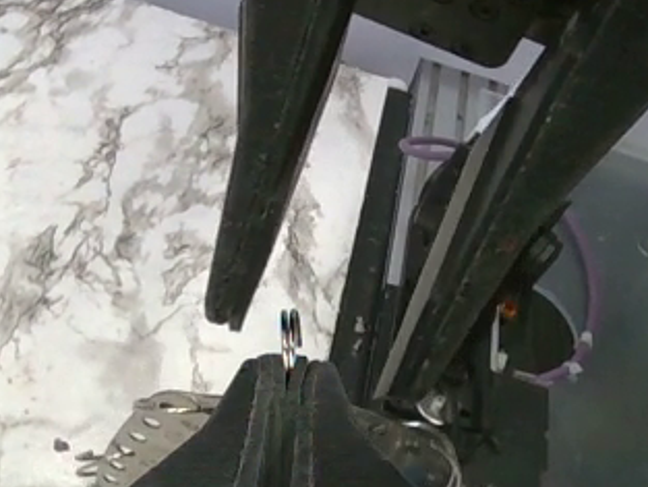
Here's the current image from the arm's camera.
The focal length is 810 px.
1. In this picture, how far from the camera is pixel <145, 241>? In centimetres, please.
57.5
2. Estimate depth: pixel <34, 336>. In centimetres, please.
50.3
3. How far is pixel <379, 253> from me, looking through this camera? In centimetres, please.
62.0
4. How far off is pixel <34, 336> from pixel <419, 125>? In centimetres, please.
39.4
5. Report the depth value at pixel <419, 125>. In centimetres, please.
74.2
